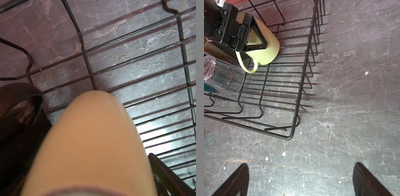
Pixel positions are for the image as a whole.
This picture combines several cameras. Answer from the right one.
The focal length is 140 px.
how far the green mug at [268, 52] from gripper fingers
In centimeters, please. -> That's about 30 cm.
